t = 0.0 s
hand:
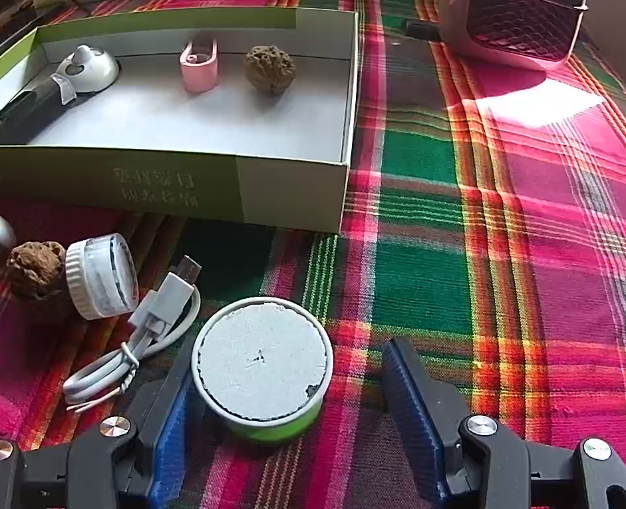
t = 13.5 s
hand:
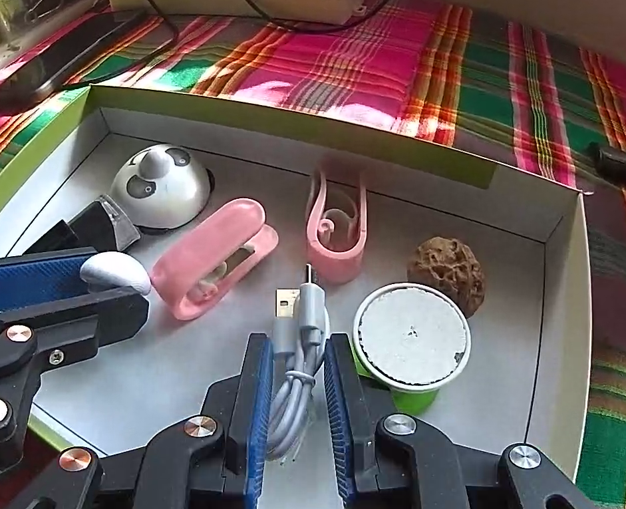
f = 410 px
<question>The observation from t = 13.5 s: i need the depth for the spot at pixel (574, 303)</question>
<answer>About 118 mm</answer>
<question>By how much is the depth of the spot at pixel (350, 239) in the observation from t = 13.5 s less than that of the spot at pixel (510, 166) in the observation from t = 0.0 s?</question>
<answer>44 mm</answer>
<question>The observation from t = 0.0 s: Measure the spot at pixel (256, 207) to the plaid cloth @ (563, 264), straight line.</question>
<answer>About 132 mm</answer>
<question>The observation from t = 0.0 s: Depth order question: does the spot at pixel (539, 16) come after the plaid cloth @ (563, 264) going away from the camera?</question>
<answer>Yep</answer>
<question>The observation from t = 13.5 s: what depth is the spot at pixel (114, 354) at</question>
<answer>About 137 mm</answer>
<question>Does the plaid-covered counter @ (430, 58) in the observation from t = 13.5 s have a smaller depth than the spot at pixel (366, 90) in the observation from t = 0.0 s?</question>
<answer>Nope</answer>
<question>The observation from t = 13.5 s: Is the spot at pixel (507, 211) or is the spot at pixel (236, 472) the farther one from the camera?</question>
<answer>The spot at pixel (507, 211)</answer>
